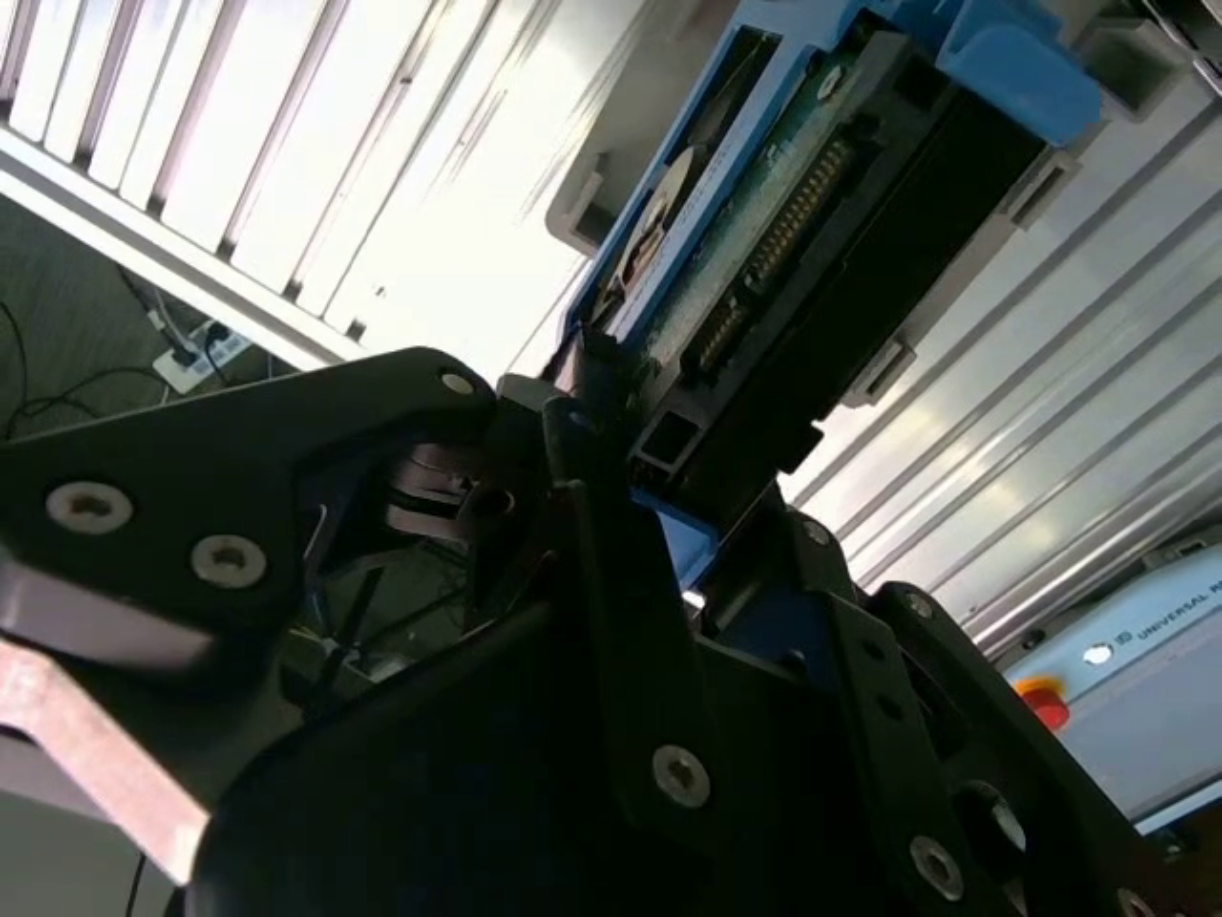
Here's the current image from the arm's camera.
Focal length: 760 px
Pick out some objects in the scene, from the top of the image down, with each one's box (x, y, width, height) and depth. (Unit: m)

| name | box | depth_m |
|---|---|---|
| white power strip | [153, 321, 97, 74] | 1.353 |
| red emergency stop button | [1016, 678, 55, 54] | 0.488 |

